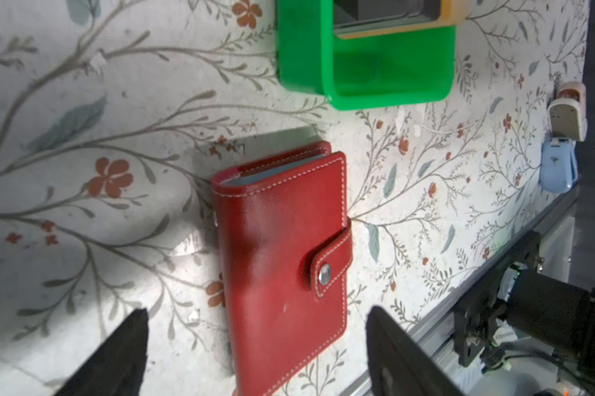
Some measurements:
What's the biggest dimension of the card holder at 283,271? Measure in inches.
4.2 in
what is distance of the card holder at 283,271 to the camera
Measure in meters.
0.136 m
